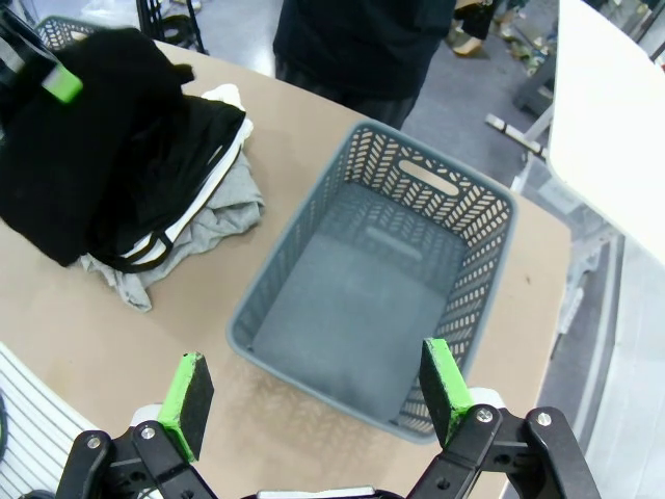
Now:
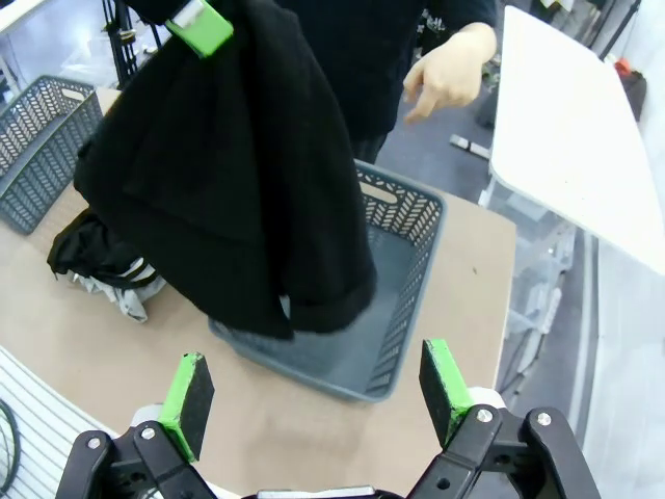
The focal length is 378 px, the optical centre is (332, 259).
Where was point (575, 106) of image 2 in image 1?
[629, 105]
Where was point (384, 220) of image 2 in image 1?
[438, 213]
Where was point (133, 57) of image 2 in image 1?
[157, 5]
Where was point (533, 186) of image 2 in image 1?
[589, 188]
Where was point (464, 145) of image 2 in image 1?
[500, 126]
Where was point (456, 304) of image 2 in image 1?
[506, 316]
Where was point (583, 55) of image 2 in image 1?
[634, 52]
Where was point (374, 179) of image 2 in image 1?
[436, 165]
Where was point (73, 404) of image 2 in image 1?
[63, 401]
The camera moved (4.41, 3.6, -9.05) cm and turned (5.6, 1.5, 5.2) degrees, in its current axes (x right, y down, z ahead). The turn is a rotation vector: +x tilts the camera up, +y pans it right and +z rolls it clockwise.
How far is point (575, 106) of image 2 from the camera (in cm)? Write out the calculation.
In image 1: (629, 105)
Lens distortion: too large to triangulate
Estimated depth ≈ 95.7 cm
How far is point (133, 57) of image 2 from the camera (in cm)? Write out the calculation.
In image 1: (157, 5)
Lens distortion: too large to triangulate
Estimated depth ≈ 136.6 cm
